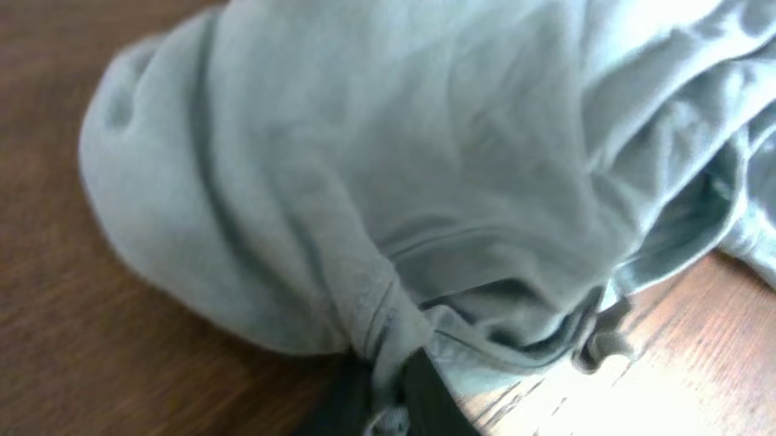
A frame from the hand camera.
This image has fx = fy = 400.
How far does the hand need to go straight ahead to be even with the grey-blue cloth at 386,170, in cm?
4.6 cm.

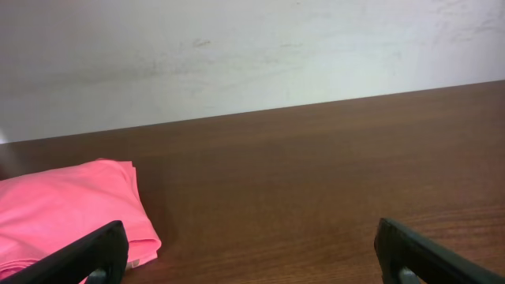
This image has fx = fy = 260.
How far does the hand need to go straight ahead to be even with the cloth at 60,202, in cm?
14.6 cm.

